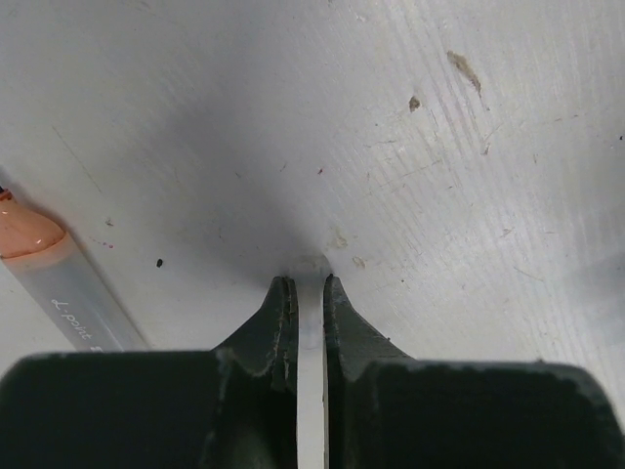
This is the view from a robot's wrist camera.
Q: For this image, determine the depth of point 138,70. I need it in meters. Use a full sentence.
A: Looking through the camera, point 138,70 is about 0.108 meters away.
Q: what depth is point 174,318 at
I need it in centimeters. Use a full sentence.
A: The camera sees point 174,318 at a depth of 16.0 centimeters.
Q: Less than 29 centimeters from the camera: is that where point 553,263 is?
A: yes
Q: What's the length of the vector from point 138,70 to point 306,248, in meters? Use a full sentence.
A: The direct distance between point 138,70 and point 306,248 works out to 0.078 meters.
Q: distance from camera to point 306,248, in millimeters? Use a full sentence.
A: In camera coordinates, point 306,248 has a depth of 142 millimeters.
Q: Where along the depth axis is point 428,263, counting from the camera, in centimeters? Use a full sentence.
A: Measured from the camera, point 428,263 is 14.7 centimeters away.
